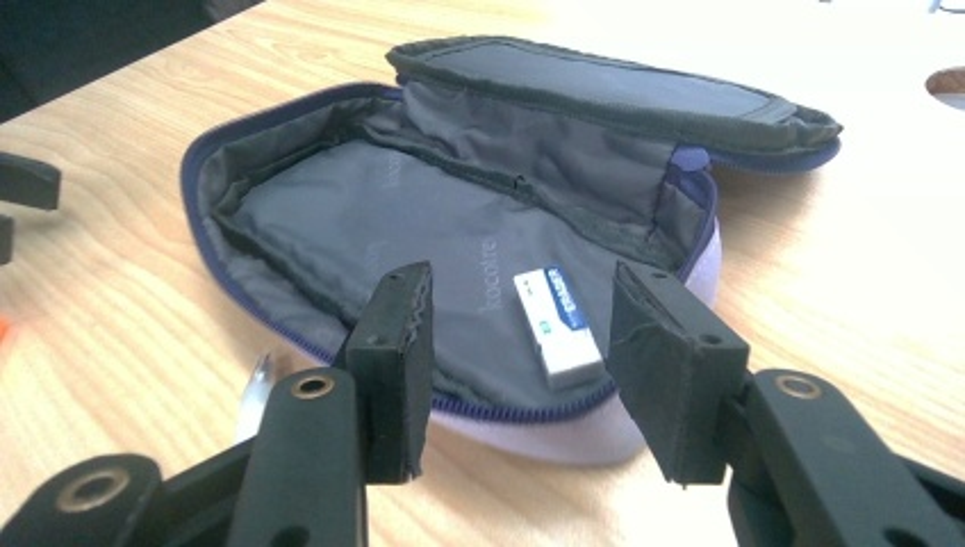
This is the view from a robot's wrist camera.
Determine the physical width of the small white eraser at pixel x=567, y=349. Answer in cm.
1.7 cm
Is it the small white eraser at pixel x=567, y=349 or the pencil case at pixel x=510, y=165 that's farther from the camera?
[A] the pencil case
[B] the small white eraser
A
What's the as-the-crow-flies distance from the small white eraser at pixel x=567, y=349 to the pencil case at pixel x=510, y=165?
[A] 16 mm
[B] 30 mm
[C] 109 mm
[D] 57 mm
C
